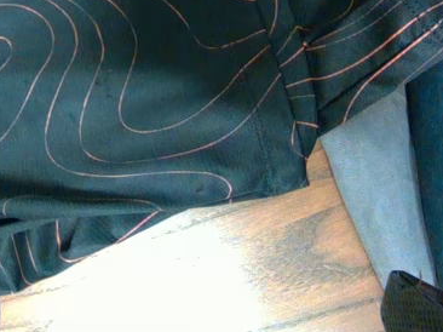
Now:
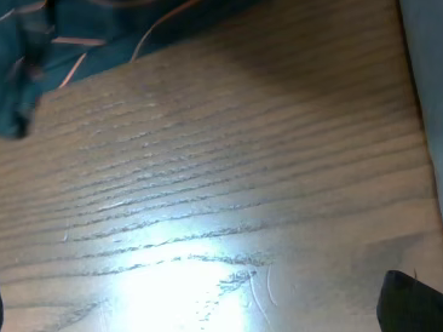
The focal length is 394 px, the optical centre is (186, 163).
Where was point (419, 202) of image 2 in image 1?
[322, 182]
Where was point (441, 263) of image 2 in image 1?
[350, 233]
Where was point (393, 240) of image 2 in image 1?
[307, 218]
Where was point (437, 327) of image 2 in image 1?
on the gripper
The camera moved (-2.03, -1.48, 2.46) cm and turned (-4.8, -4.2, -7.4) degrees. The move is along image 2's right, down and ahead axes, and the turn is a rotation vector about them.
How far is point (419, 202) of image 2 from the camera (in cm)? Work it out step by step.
Match in image 1: (322, 182)
Lens distortion: small
Without the rotation = (322, 182) rotated by (4.8, 4.2, 7.4) degrees = (353, 169)
Shift in x = 353 - 419 = -66 px
Pixels from centre = 353 - 186 = 167 px
Depth = (focal length * move right - pixels from centre * move ahead) / shift = (394 * (-2.03) - 167 * 2.46) / (-66) = (-799.82 - 410.82) / (-66) = -1210.64 / (-66) = 18.3 cm
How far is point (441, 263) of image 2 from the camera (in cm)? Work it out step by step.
Match in image 1: (350, 233)
Lens distortion: small
Without the rotation = (350, 233) rotated by (4.8, 4.2, 7.4) degrees = (374, 224)
Shift in x = 374 - 441 = -67 px
Pixels from centre = 374 - 186 = 188 px
Depth = (focal length * move right - pixels from centre * move ahead) / shift = (394 * (-2.03) - 188 * 2.46) / (-67) = (-799.82 - 462.48) / (-67) = -1262.3 / (-67) = 18.8 cm
